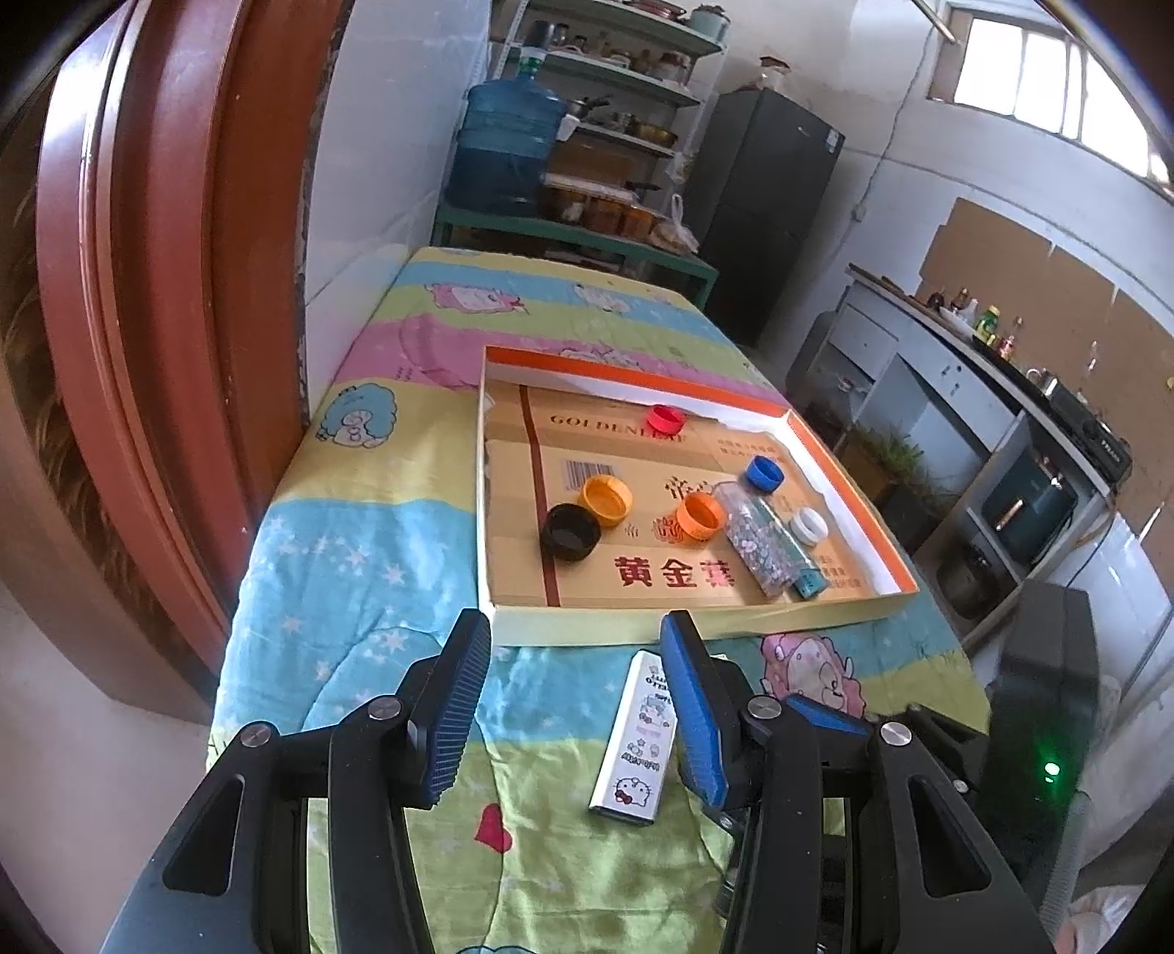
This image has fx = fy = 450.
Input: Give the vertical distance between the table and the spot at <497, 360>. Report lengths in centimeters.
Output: 2.3
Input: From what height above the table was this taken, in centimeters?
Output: 17.8
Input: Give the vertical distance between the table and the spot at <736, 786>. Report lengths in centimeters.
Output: 11.3
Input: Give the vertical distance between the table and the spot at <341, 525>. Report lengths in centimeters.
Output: 0.0
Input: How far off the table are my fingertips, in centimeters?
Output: 6.8
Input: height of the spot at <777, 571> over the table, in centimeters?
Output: 1.9
